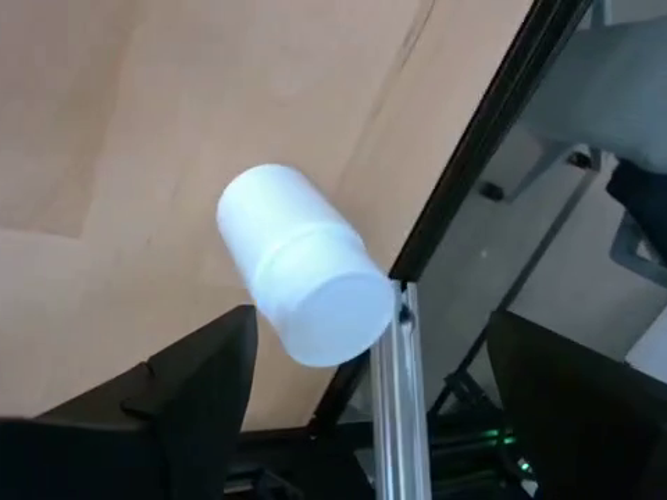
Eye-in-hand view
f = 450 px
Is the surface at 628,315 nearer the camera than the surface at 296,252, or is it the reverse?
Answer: The surface at 296,252.
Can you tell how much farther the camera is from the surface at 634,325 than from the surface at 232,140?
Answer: 1.983 m.
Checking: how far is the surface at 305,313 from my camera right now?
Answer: 0.127 m.
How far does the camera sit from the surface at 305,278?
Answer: 0.128 m.
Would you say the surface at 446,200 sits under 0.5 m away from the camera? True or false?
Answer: True.
